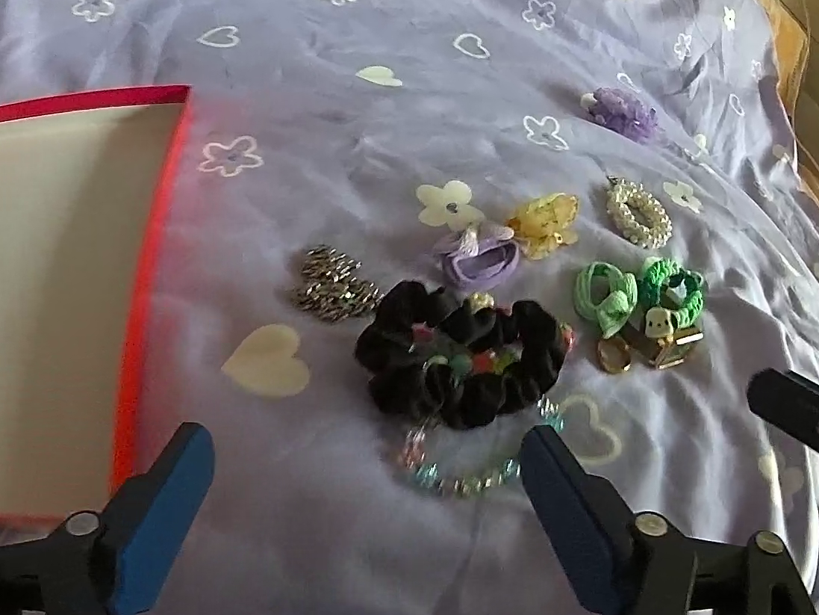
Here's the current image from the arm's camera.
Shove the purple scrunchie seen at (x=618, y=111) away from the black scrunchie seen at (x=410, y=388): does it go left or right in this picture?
right
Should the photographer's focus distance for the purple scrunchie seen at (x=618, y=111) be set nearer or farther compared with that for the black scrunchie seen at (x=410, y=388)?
farther
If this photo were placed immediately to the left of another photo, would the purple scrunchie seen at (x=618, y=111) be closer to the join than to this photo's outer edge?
yes
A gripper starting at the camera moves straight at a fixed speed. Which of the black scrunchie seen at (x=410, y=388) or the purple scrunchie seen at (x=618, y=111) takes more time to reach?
the purple scrunchie
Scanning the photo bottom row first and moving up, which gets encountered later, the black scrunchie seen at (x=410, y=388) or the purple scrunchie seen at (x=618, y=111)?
the purple scrunchie
